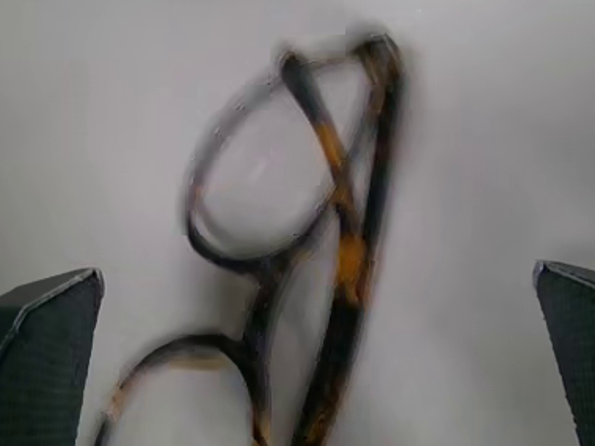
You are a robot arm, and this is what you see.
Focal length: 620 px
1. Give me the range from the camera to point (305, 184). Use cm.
14.0 centimeters
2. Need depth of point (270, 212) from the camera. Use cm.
14.0 centimeters
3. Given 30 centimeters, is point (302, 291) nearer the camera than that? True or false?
true
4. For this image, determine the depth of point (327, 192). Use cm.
13.8 centimeters
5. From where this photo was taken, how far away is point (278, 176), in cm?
14.2 centimeters
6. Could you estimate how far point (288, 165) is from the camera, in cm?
14.3 centimeters
